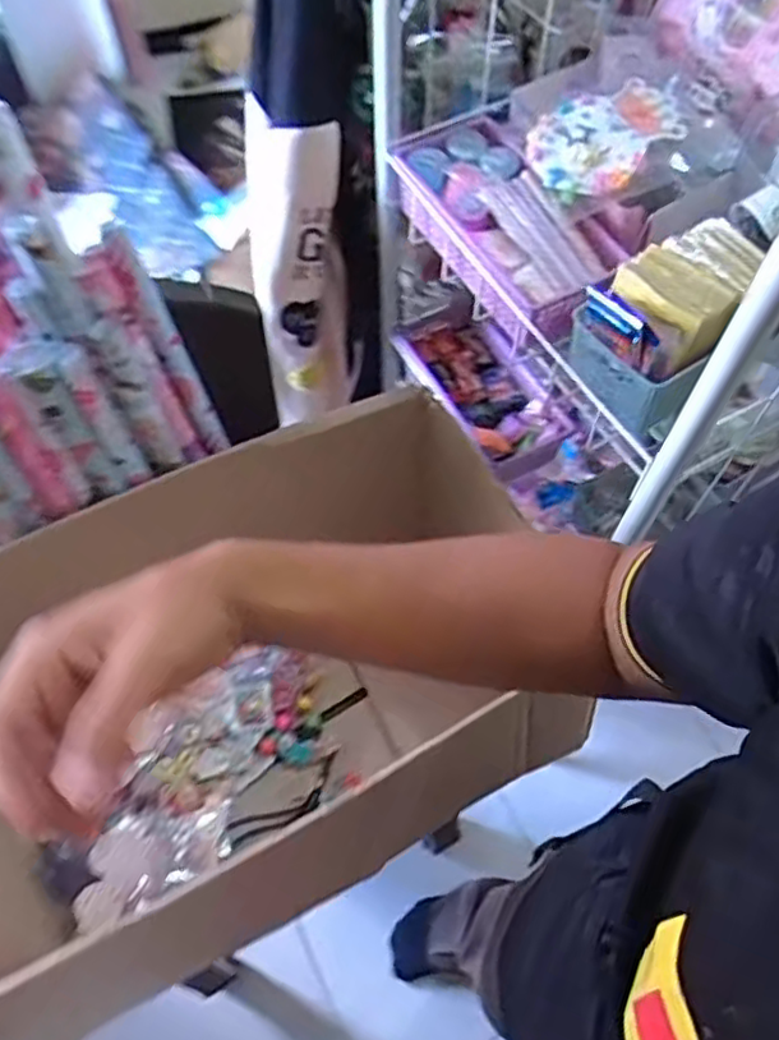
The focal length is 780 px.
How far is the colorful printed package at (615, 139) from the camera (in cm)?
71.6
